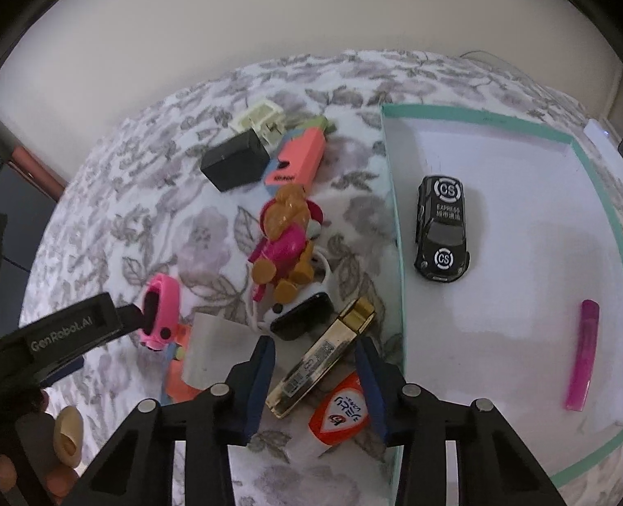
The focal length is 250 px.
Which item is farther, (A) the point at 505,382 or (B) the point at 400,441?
(A) the point at 505,382

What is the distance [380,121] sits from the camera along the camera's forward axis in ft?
0.72

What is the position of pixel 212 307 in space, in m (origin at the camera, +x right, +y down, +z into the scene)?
(-0.074, 0.039, 0.173)

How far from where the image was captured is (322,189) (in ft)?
0.64

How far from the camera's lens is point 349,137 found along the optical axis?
0.712 feet

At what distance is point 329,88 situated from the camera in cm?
26.5

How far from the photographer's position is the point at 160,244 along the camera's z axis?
0.710ft

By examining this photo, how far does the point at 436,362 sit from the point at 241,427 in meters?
0.11

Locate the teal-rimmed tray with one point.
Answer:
(399, 201)

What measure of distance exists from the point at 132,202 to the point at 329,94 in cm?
28.1

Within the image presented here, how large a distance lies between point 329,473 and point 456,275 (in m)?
0.14

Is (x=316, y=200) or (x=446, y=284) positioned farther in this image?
(x=316, y=200)

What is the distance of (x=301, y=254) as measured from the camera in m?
0.13

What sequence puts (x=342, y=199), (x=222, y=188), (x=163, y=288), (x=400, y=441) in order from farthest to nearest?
(x=222, y=188), (x=342, y=199), (x=163, y=288), (x=400, y=441)

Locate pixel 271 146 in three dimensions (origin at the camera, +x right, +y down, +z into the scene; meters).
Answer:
(-0.040, -0.108, 0.236)

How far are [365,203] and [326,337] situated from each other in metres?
0.10

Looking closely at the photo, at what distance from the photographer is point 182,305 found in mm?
180

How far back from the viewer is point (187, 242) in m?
0.21
